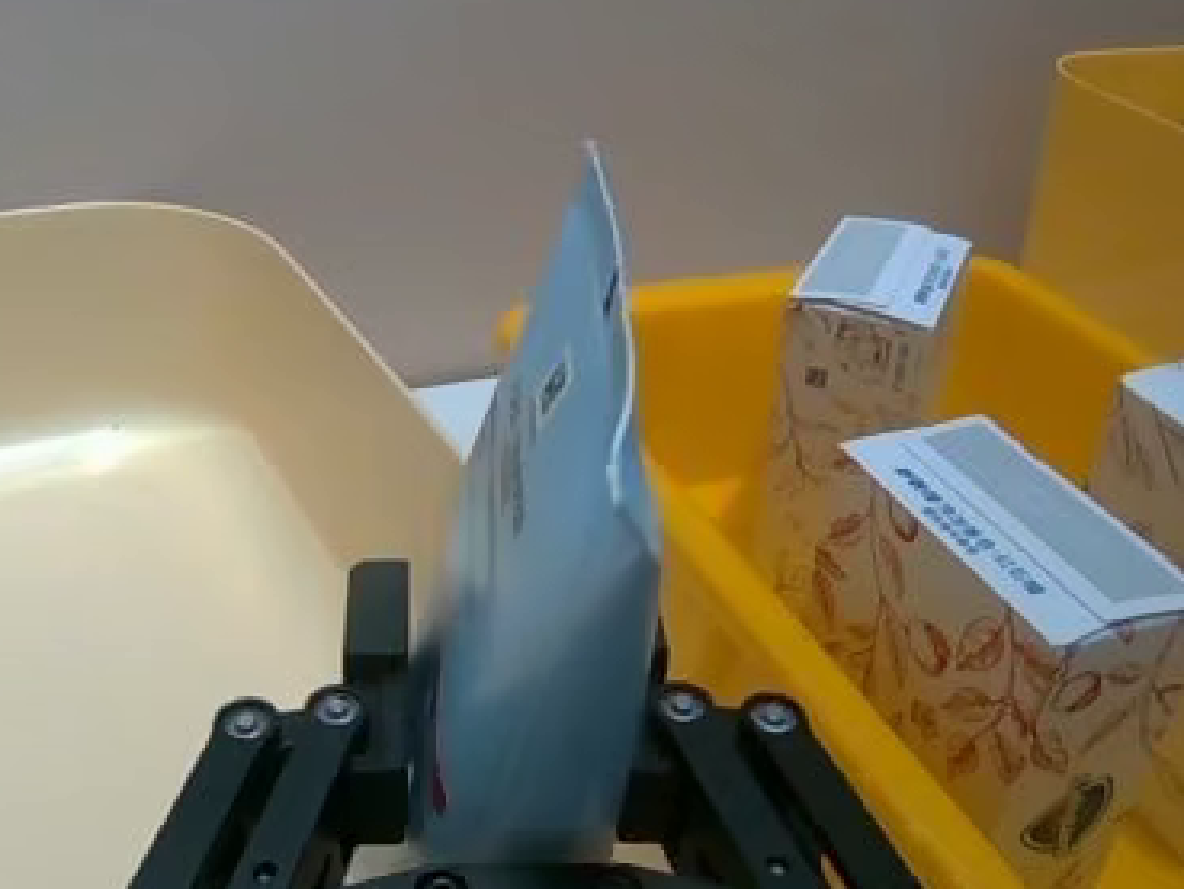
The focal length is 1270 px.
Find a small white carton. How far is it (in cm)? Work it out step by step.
Position in the image: (1012, 627)
Edges: (863, 440), (1148, 775)
Size in pixels = sqrt((1148 - 863)^2 + (775 - 440)^2) = 440 px
Physical size: about 7.9 cm
Depth = focal length * physical size / size in pixels = 1270 * 7.9 / 440 = 22.8 cm
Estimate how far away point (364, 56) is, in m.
0.39
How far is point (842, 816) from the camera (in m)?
0.14
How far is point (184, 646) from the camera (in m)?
0.33
